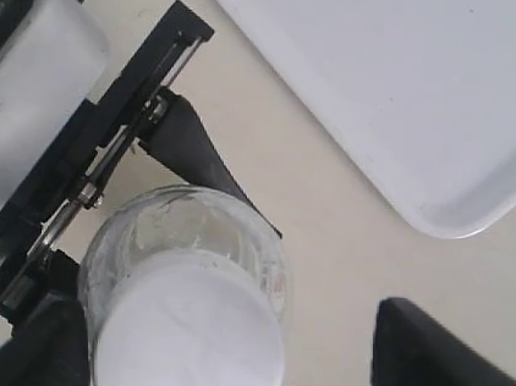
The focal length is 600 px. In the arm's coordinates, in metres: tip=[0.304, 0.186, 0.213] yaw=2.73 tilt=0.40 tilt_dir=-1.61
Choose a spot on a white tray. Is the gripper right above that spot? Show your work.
White tray: at (445, 36)
Spot straight below the gripper: (236, 338)
Error right in the image ~ 0.092 m
Error up in the image ~ 0.120 m
Image right, in the arm's axes = (cos(yaw), sin(yaw)) = (cos(2.73), sin(2.73)) = (-0.916, 0.400)
Image up, in the arm's axes = (-sin(yaw), cos(yaw)) = (-0.400, -0.916)
Move = error right * image right + error up * image up = 0.092 * (-0.916, 0.400) + 0.120 * (-0.400, -0.916) = (-0.132, -0.073) m
Goal = tip + move = (0.304, 0.186) + (-0.132, -0.073) = (0.172, 0.113) m
Length of the move = sqrt((-0.132)**2 + (-0.073)**2) = 0.151 m
Lined up (within 0.02 m)? 0.151 >= 0.02, so no
